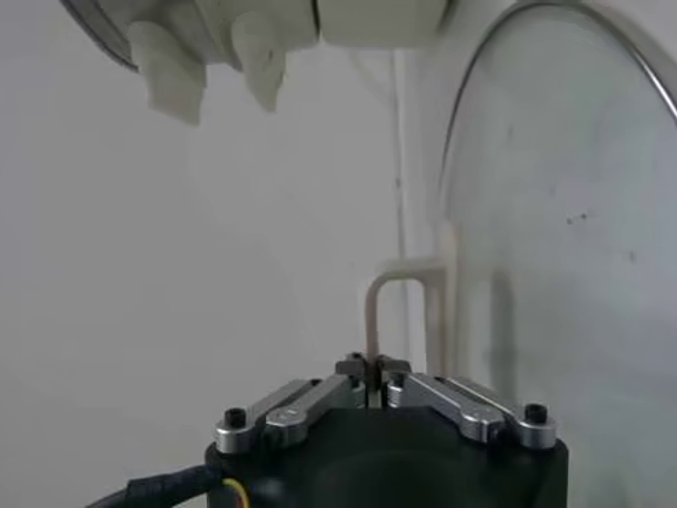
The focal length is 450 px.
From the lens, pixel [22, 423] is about 64 cm away.
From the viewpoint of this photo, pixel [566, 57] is 15 cm away.
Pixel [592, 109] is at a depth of 14 cm.
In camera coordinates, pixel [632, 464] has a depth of 13 cm.
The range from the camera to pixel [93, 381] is 63 cm.
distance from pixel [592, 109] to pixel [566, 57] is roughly 3 cm
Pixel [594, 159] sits 14 cm from the camera.
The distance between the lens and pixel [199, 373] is 63 cm.
